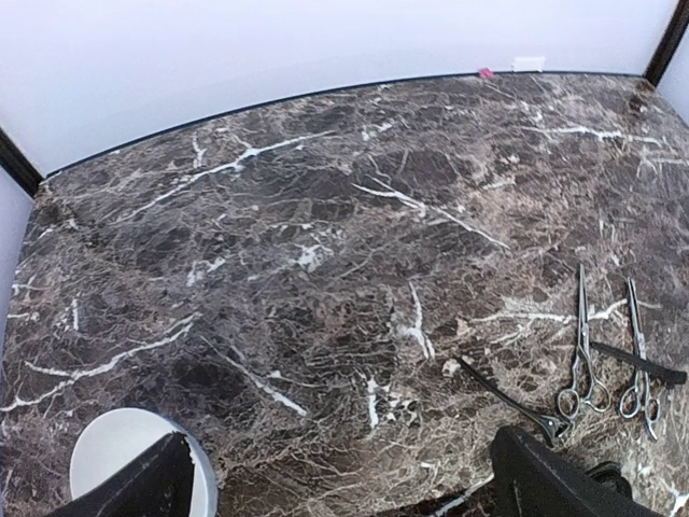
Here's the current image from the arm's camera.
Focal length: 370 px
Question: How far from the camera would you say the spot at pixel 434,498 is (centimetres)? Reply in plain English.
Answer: The camera is 23.6 cm from the spot at pixel 434,498.

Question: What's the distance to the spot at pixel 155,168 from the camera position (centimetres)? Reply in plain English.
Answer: Its depth is about 42.5 cm.

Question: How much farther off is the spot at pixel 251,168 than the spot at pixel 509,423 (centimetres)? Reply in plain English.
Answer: That's about 15.0 cm.

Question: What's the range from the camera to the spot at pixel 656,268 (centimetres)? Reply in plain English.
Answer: The spot at pixel 656,268 sits about 30.7 cm away.

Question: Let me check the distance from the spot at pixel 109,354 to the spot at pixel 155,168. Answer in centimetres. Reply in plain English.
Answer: Best guess: 24.0 cm.

